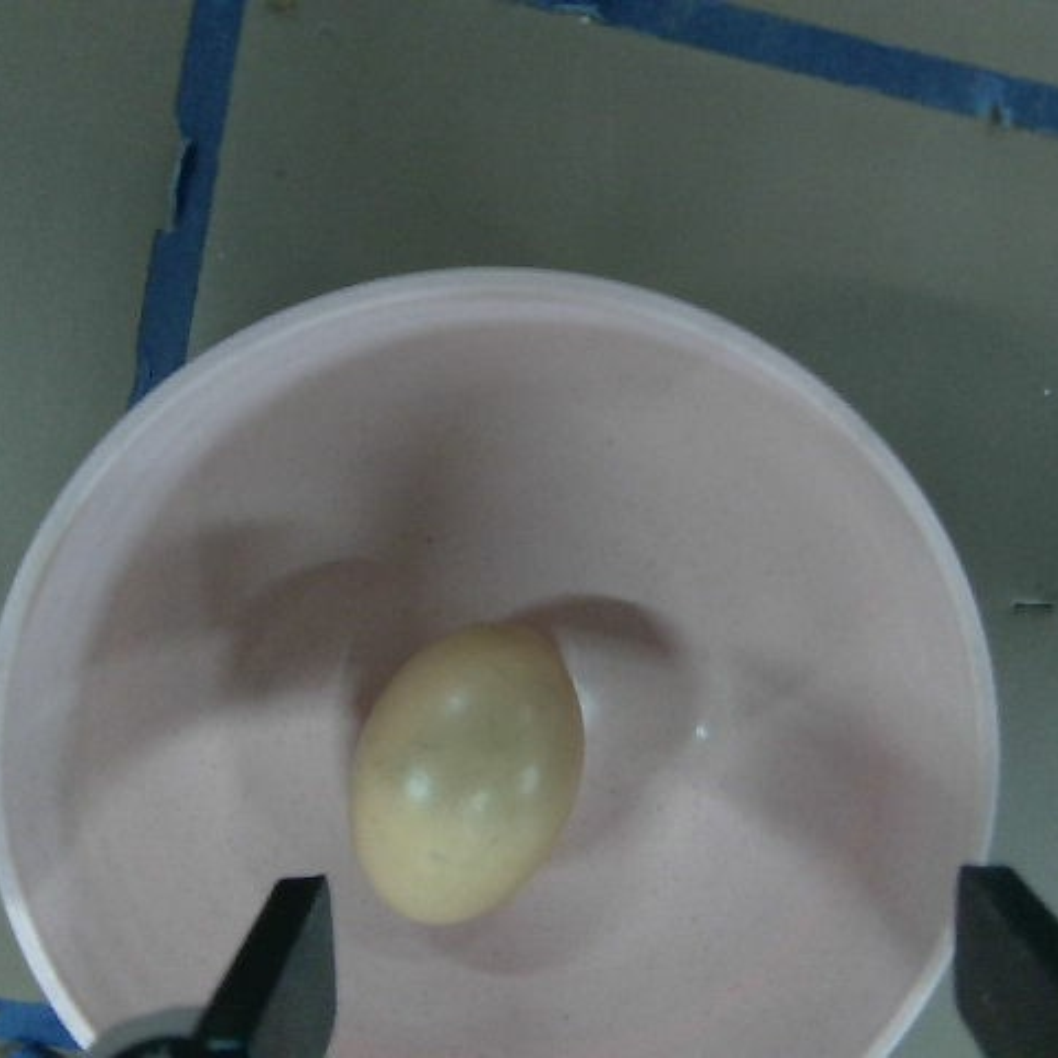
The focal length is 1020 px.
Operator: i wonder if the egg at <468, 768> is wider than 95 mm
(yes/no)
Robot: no
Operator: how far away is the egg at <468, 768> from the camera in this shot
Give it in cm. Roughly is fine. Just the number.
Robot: 18
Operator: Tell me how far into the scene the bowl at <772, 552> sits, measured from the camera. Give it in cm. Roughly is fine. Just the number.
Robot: 19
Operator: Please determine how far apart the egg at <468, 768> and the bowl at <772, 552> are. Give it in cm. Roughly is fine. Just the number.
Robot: 7
